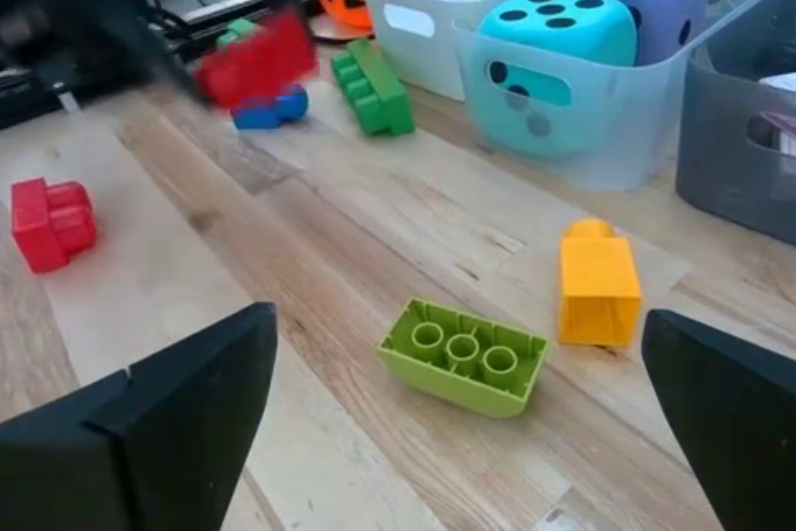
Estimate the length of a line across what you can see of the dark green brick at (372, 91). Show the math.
Actual size ≈ 4.2 cm
Endpoints: (348, 104), (398, 78)
Size in the image = √((398 - 348)² + (104 - 78)²) = 56 px
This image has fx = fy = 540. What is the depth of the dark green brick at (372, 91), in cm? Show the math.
Distance = focal length × actual size / size in the image = 540 × 4.2 / 56 = 40.5 cm
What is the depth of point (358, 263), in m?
0.299
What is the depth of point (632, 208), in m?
0.307
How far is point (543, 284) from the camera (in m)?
0.270
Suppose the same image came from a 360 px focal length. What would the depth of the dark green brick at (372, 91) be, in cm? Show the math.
Distance = focal length × actual size / size in the image = 360 × 4.2 / 56 = 27.0 cm
